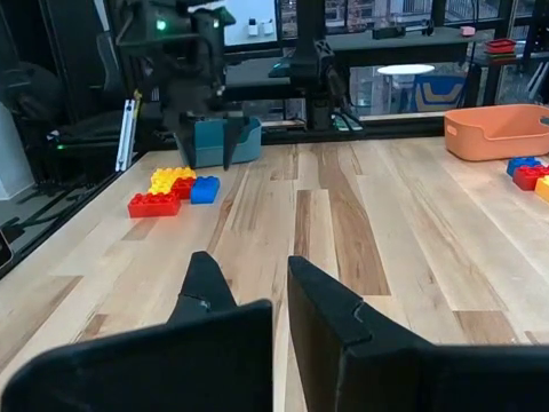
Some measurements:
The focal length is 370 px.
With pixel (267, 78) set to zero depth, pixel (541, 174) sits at -64.1 cm.
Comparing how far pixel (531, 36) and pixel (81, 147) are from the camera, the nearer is pixel (81, 147).
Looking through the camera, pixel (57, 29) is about 219.8 cm away.
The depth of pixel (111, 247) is 43.2 cm.
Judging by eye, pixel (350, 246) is 40.3 cm from the camera.
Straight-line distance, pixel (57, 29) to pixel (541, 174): 260.7 cm.
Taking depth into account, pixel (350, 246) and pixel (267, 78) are 85.2 cm apart.
